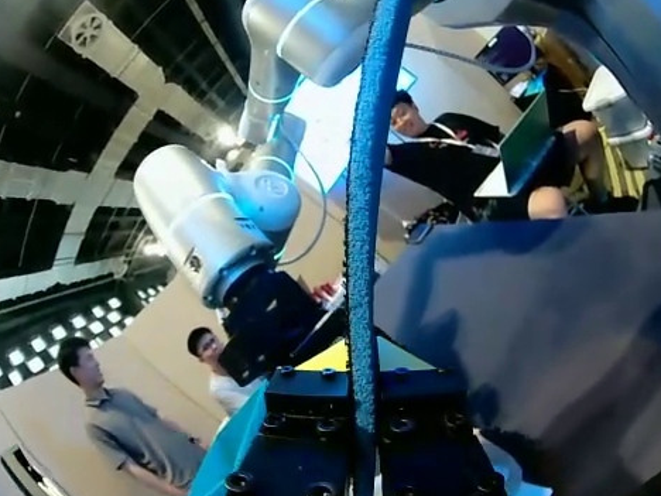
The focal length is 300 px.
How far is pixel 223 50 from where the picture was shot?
12.480 ft

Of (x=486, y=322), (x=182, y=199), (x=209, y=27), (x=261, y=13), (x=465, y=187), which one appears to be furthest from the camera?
(x=209, y=27)

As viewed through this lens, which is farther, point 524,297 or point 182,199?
point 524,297

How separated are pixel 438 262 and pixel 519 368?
43.9cm

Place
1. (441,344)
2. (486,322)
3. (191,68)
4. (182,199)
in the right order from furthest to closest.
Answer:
1. (191,68)
2. (441,344)
3. (486,322)
4. (182,199)

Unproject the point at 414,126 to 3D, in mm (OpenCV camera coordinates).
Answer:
(403, -593, 1332)

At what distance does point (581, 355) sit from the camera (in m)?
0.197

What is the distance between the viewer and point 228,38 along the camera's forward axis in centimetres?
372.6

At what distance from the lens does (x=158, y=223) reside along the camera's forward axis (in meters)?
0.276

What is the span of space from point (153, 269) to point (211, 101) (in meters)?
3.640

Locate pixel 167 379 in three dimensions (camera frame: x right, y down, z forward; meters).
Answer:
(-1.407, 1.124, 2.091)

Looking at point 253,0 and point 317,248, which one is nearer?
point 253,0

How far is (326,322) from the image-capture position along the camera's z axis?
248mm

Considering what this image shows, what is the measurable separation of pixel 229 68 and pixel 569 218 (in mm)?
5340

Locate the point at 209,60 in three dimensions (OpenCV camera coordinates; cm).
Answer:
(-205.2, -293.1, 383.3)

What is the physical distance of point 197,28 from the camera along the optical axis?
10.387 ft

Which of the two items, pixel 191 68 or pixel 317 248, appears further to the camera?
pixel 191 68

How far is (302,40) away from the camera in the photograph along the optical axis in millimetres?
305

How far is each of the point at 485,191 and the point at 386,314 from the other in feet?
2.356

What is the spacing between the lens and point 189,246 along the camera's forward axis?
0.259 m

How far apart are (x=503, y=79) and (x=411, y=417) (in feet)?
8.953

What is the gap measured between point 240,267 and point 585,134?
4.005 feet

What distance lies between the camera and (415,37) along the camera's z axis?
196.6 cm
